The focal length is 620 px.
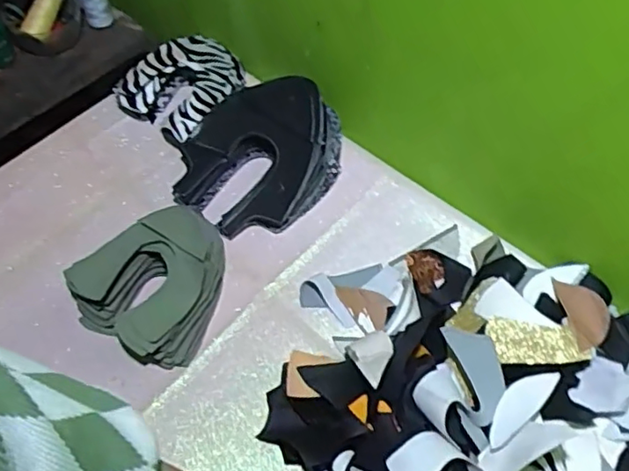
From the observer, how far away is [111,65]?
1063mm

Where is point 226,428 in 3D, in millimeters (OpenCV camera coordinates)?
(-101, 222, 709)

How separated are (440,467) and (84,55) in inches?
34.47

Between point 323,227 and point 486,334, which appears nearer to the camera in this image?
point 486,334

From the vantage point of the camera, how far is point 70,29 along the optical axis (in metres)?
1.070

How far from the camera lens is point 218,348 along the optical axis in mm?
756

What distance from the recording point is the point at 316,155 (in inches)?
33.64

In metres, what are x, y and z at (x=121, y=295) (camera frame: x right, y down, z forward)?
(-0.244, 0.076, 0.779)

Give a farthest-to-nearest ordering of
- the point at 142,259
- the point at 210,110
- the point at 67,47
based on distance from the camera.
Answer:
1. the point at 67,47
2. the point at 210,110
3. the point at 142,259

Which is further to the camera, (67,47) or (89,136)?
(67,47)

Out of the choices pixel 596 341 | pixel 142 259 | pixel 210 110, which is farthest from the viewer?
pixel 210 110

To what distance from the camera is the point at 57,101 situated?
3.503 ft

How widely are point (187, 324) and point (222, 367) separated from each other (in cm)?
6.7

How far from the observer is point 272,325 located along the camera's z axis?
777mm

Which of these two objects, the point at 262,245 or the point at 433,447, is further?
the point at 262,245

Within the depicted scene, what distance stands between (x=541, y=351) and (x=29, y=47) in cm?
94.9

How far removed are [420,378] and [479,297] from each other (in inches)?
5.60

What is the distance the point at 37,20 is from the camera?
1.020 meters

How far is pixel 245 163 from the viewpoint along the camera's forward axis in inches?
36.03

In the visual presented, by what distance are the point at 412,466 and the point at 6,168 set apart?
0.709m

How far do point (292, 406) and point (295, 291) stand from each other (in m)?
0.159

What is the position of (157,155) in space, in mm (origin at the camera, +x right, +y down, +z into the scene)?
(-239, -121, 935)

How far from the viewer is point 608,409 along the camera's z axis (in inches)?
27.21
